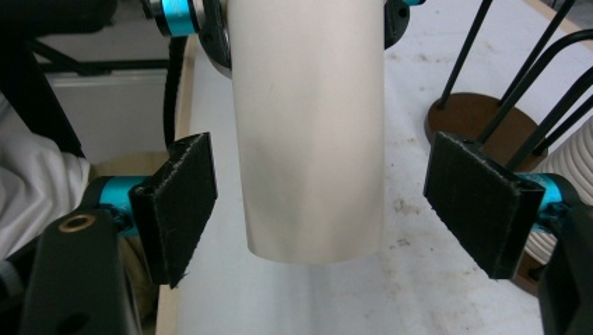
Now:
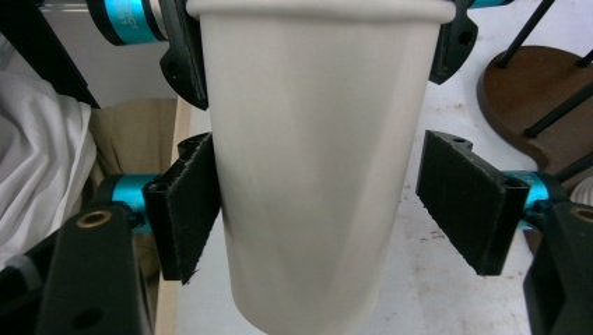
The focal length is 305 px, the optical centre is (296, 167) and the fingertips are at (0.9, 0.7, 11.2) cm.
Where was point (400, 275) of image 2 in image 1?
[375, 278]
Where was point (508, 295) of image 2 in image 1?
[466, 287]
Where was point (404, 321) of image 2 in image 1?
[382, 317]
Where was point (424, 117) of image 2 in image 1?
[386, 149]
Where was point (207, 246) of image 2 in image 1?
[198, 250]
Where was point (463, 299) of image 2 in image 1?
[430, 294]
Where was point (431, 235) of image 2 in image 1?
[398, 243]
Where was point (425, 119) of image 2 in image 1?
[387, 151]
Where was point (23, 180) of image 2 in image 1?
[27, 223]
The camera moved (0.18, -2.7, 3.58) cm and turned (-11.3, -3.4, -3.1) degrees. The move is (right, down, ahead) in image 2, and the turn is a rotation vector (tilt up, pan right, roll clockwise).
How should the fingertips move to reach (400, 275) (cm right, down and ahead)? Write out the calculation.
In image 1: (375, 278)
Lens distortion: small
Corrected for the turn = (375, 278) rotated by (11.3, 3.4, 3.1) degrees = (386, 219)
Parallax in y = 219 - 275 = -56 px
Pixels from centre = 219 - 167 = 52 px
Depth = (focal length × move down - pixels from centre × move ahead) / parallax = (305 × (-2.7) - 52 × 3.58) / (-56) = (-823.5 - 186.16) / (-56) = -1009.66 / (-56) = 18.0 cm
Right of the camera = (x - centre x) × depth / focal length = (400 - 296) × 18.0 / 305 = 6.1 cm
Down from the camera = (y - centre y) × depth / focal length = (275 - 167) × 18.0 / 305 = 6.4 cm
From the fingertips = (right, down, depth) - fingertips = (6.1, 6.4, 18.0) - (0.9, 0.7, 11.2) = (5.2, 5.7, 6.8) cm
If I closed now, would that point be between the fingertips? no
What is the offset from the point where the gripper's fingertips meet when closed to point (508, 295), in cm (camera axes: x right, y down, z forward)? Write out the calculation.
In image 1: (466, 287)
Lens distortion: small
Corrected for the turn = (466, 287) rotated by (11.3, 3.4, 3.1) degrees = (475, 234)
Parallax in y = 234 - 295 = -61 px
Pixels from centre = 234 - 167 = 67 px
Depth = (focal length × move down - pixels from centre × move ahead) / parallax = (305 × (-2.7) - 67 × 3.58) / (-61) = (-823.5 - 239.86) / (-61) = -1063.36 / (-61) = 17.4 cm
Right of the camera = (x - centre x) × depth / focal length = (508 - 296) × 17.4 / 305 = 12.1 cm
Down from the camera = (y - centre y) × depth / focal length = (295 - 167) × 17.4 / 305 = 7.3 cm
From the fingertips = (right, down, depth) - fingertips = (12.1, 7.3, 17.4) - (0.9, 0.7, 11.2) = (11.2, 6.6, 6.2) cm
If I closed now, would that point be between the fingertips? no
